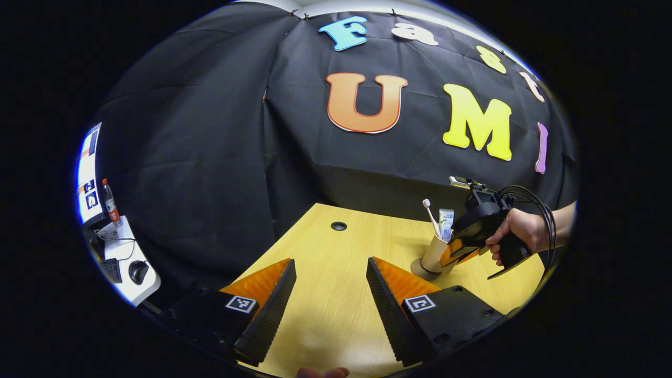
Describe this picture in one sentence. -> A wide-angle view shows a gripper with two black and orange jaws over a light wooden table, while a hand on the right holds another device near a cup with a toothbrush, and colourful letters hang on a black cloth behind.
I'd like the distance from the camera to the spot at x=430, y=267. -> 12.1 inches
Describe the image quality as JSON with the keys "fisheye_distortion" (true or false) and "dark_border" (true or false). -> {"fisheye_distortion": true, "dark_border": true}
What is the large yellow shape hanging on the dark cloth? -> It is a cut-out letter M.
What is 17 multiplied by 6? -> 17 multiplied by 6 is 102.
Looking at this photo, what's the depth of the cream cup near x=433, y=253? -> 12.0 inches
